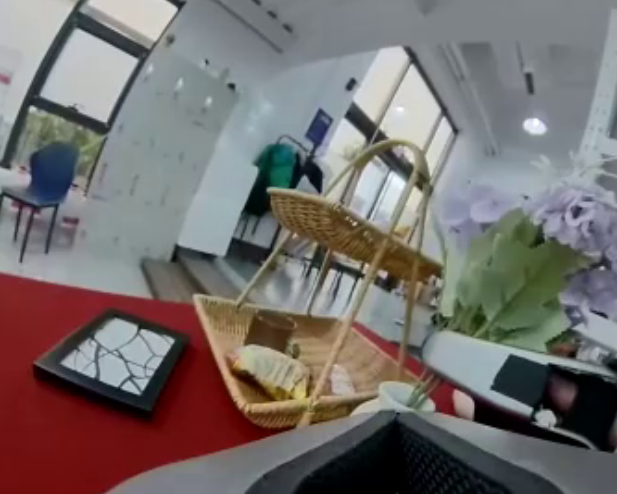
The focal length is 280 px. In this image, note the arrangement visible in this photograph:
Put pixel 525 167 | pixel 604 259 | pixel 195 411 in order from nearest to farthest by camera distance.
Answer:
pixel 604 259, pixel 195 411, pixel 525 167

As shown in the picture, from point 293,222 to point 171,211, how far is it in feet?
8.69

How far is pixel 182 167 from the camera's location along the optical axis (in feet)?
8.50

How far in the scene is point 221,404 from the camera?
0.26 meters

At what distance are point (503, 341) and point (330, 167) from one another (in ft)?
13.68

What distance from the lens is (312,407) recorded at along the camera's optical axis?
223mm

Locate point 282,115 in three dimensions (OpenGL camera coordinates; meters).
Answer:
(-0.353, 1.562, -3.310)

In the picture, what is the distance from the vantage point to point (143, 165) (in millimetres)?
2382

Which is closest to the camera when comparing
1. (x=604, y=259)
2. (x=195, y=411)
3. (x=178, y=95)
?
(x=604, y=259)

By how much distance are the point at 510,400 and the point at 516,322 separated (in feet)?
0.17

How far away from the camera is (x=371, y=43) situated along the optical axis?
2242mm

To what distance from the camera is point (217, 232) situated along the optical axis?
3.00 meters

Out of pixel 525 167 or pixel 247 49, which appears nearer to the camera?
pixel 247 49

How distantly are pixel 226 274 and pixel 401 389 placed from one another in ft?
9.78

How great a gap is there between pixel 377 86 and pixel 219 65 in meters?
2.65

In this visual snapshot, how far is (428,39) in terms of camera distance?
5.869ft

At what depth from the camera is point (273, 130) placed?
3295mm

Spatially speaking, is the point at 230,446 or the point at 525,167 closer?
the point at 230,446

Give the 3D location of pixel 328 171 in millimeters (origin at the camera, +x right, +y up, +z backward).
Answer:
(260, 1067, -3924)

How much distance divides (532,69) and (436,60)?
177.5 cm

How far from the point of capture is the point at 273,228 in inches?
136.11

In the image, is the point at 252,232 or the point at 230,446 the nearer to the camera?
the point at 230,446

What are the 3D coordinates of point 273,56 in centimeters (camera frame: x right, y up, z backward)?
(-49.1, 215.8, -299.7)
